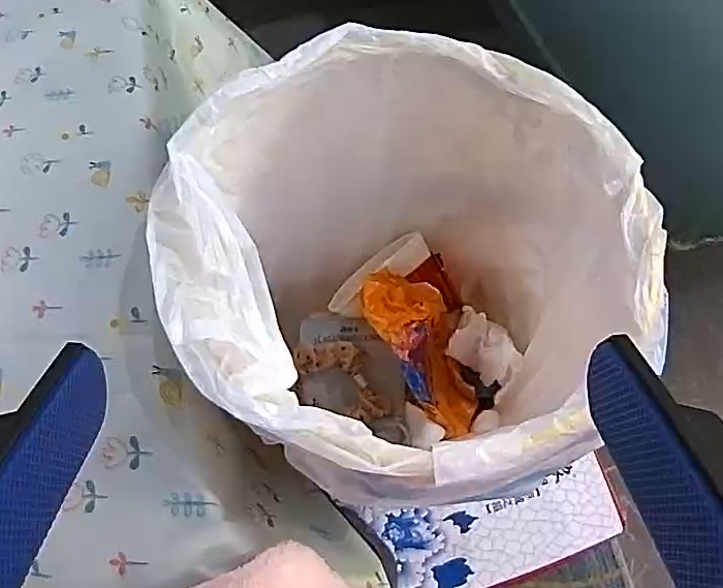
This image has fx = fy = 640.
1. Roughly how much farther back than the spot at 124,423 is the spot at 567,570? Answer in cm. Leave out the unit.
37.2
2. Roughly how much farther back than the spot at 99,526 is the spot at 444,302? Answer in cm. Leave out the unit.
20.7
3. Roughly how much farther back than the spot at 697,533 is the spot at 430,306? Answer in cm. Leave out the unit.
36.1
